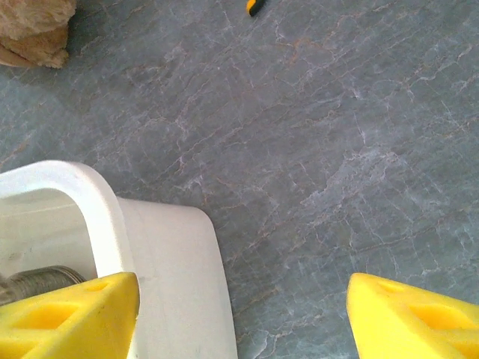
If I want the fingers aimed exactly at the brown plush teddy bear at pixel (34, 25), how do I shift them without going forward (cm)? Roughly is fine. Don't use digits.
twenty-one centimetres left, eight centimetres up
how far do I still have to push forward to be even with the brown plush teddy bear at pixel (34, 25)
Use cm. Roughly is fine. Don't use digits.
twenty-six centimetres
